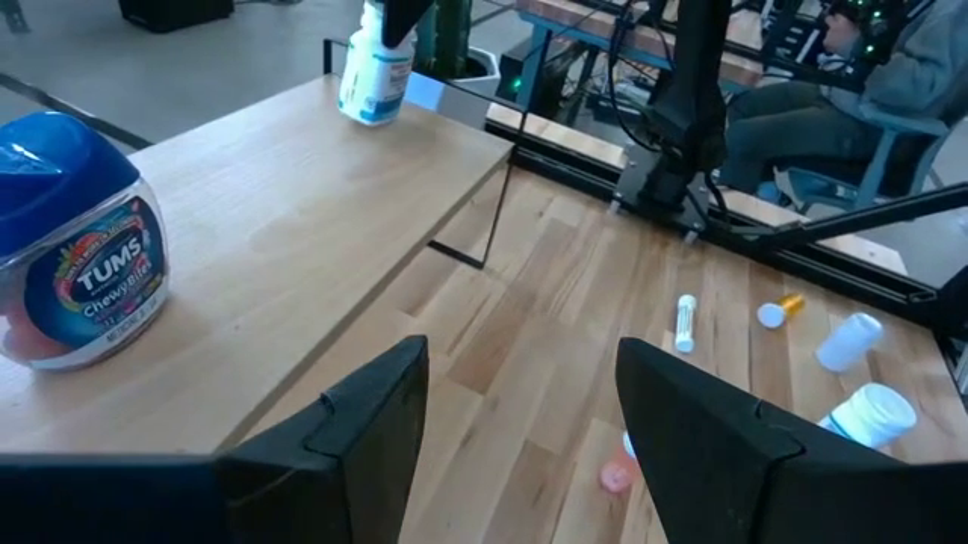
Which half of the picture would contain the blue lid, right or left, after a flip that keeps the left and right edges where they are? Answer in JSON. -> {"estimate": "left"}
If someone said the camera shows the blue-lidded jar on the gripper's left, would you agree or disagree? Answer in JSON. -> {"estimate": "agree"}
